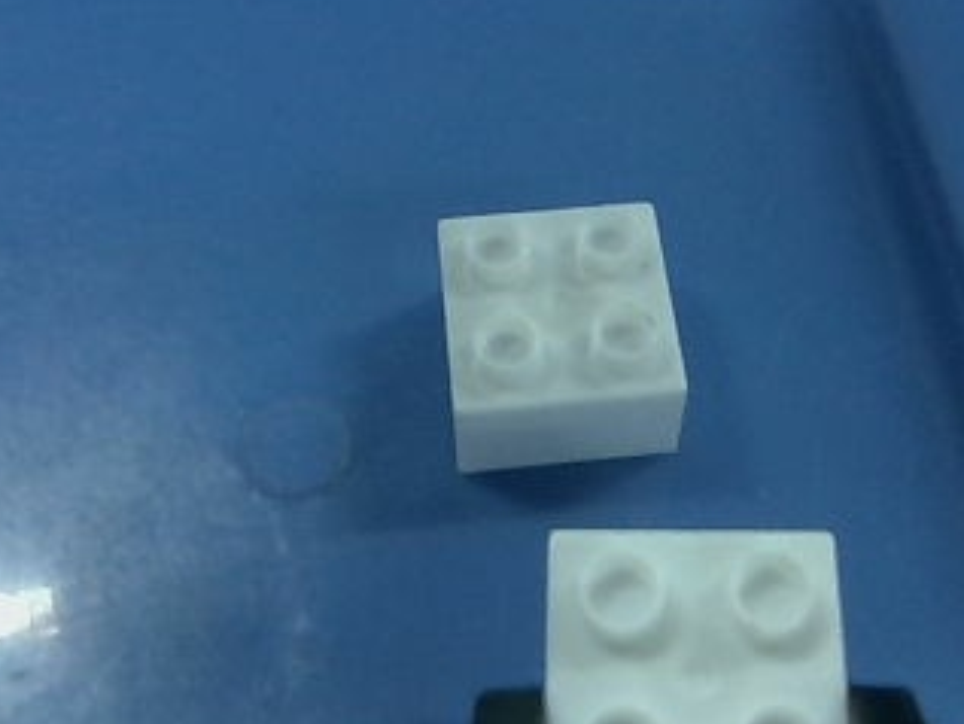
Q: Can you tell me which is farther away, the held block at (697,679) or the free block at (561,336)?
A: free block
Q: Does the free block at (561,336) have a width larger than 0.6 inches? Yes or no?
A: Yes.
